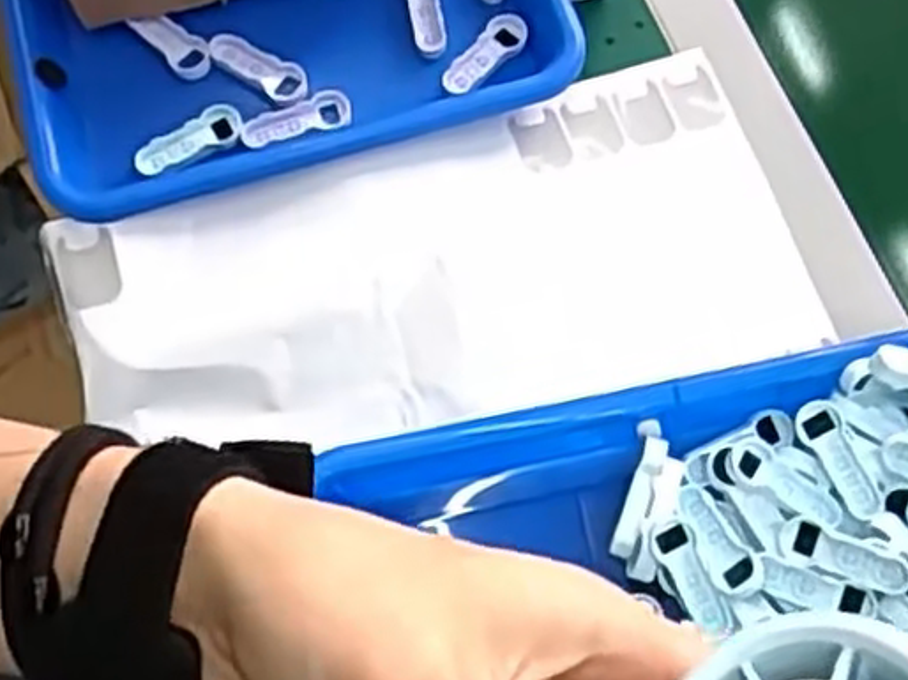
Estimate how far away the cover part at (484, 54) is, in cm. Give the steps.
Endpoints: (522, 18), (450, 95)
True size ≈ 5.0 cm
Size in the image = √((522 − 450)² + (95 − 18)²) = 105 px
Focal length ≈ 1190 px
Distance from the camera = focal length × true size / size in the image = 1190 × 5.0 / 105 = 56.7 cm
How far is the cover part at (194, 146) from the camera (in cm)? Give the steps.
Endpoints: (133, 162), (242, 118)
True size ≈ 5.4 cm
Size in the image = √((242 − 133)² + (162 − 118)²) = 118 px
Distance from the camera = focal length × true size / size in the image = 1190 × 5.4 / 118 = 54.5 cm
